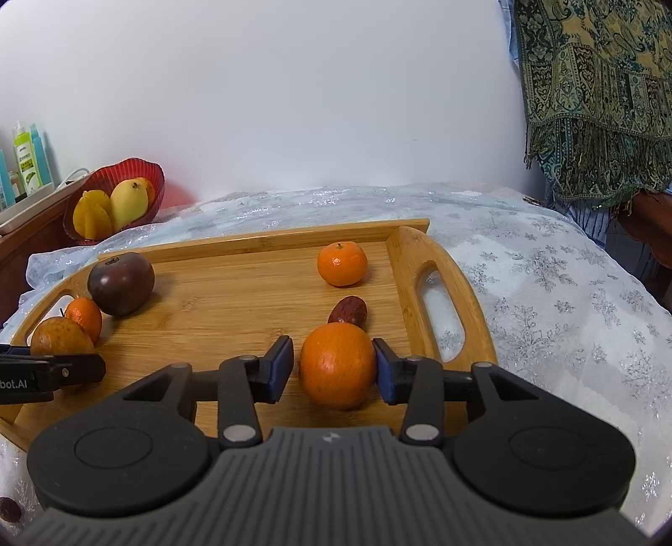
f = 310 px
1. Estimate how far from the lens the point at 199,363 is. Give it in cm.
Around 18.2 cm
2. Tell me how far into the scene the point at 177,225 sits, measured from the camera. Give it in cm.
Around 40.6 cm
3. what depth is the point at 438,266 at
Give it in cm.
Around 19.8 cm
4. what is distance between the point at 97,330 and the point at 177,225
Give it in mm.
Around 240 mm
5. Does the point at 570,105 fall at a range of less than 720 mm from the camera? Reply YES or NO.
YES
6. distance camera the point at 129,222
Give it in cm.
Around 43.2 cm
